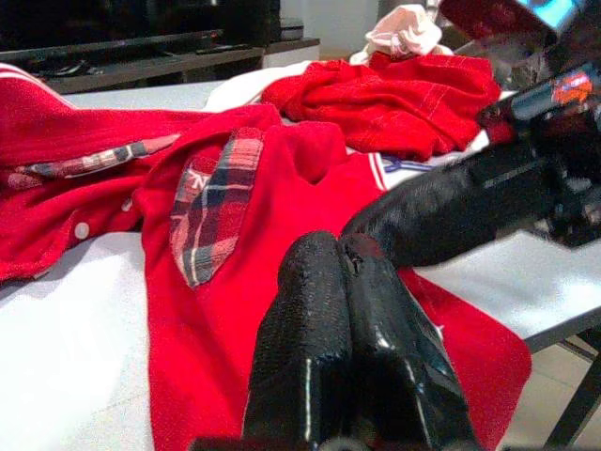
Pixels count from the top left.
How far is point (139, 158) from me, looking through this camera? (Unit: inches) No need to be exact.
Roughly 11 inches.
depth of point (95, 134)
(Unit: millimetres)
Roughly 271 millimetres.
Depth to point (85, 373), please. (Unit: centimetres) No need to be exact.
Roughly 17 centimetres.
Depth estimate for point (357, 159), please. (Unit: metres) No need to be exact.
Roughly 0.36 metres.
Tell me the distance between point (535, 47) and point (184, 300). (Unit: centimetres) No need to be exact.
Roughly 19 centimetres.
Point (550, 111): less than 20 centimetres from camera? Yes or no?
Yes.
